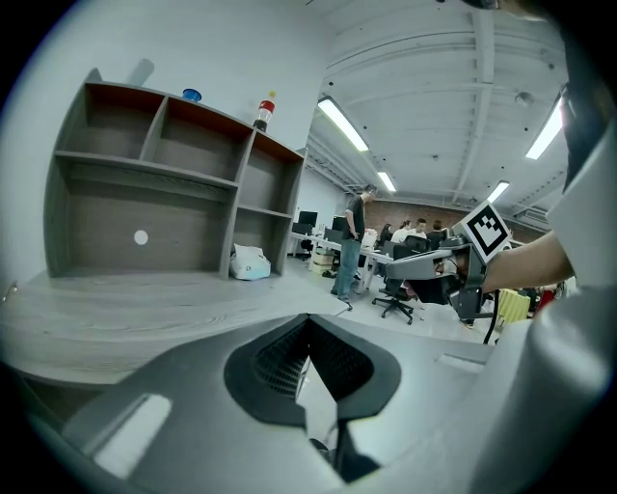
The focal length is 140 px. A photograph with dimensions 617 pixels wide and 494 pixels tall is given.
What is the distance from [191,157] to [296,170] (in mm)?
440

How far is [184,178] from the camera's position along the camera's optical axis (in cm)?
37.5

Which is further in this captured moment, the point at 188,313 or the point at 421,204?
the point at 421,204

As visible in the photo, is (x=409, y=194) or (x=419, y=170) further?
(x=409, y=194)

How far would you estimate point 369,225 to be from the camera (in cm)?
504.5

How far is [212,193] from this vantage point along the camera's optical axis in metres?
0.484

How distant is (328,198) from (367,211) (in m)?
1.590

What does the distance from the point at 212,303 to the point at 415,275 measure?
0.464 metres

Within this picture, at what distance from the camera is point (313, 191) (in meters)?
4.349

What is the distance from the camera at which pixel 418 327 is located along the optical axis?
1.530 metres

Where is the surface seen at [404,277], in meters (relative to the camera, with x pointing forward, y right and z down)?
(0.195, 0.146, 0.050)

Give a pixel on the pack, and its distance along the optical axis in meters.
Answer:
(251, 263), 0.542 meters

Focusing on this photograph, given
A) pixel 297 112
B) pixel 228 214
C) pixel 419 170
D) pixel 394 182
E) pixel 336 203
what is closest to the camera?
pixel 228 214

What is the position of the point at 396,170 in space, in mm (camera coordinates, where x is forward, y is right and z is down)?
(3172, 2268, -1910)

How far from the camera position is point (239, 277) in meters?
0.519

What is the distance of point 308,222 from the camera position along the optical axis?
3.531 m

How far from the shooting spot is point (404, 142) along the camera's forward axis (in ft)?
6.870

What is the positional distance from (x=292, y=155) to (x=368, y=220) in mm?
5035
